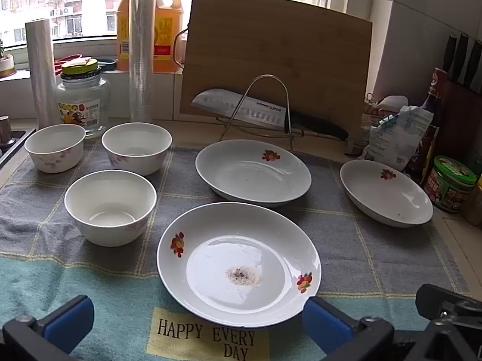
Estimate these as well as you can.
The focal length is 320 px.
Prompt: What's the z-distance of the green-lidded jar near (450,183) from the camera?
Response: 18.4 inches

Prompt: How wide should I open the fingers to get around the white plate near (239,264)?
Response: 7.1 inches

Prompt: camera to the white plate near (239,264) distance pls
Response: 14.6 inches

